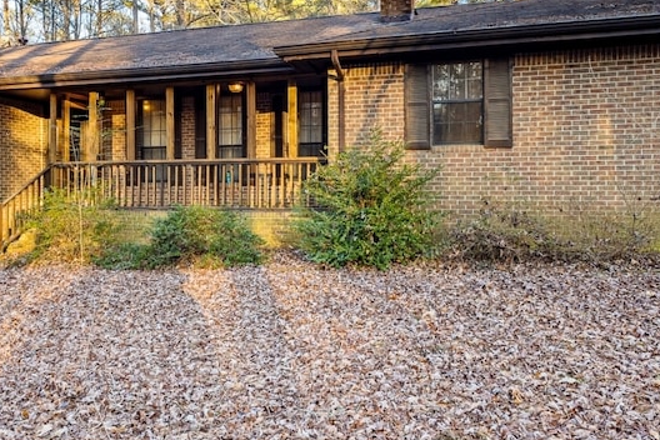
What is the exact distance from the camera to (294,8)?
21.4m

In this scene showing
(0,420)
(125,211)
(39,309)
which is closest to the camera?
(0,420)

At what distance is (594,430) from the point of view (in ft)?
11.2

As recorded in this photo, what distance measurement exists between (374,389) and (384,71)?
20.2 ft

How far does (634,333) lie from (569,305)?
83 centimetres

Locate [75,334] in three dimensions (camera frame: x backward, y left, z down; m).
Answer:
(-5.41, 2.47, 1.09)

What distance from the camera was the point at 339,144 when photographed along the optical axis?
9.15 meters

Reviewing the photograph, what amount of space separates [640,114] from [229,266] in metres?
6.31

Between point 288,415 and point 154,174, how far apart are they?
300 inches

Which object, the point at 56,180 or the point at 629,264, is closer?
the point at 629,264

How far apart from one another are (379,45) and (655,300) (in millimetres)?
5041

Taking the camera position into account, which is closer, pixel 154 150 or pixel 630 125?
pixel 630 125

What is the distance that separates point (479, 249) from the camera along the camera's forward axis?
7.72 meters

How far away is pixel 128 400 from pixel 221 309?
2172mm

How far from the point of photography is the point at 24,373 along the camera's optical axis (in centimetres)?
445

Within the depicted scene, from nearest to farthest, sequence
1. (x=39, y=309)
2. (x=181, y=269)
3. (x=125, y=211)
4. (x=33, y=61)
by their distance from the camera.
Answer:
1. (x=39, y=309)
2. (x=181, y=269)
3. (x=125, y=211)
4. (x=33, y=61)

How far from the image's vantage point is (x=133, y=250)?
8617 millimetres

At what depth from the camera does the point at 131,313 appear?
6.07m

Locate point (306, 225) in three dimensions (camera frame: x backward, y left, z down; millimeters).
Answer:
(-8059, 355, 63)

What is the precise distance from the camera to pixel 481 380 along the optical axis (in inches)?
162

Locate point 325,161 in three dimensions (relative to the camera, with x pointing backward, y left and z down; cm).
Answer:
(-943, 10, -99)

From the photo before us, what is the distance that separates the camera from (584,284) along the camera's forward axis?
6.45 metres

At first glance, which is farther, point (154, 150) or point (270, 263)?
point (154, 150)
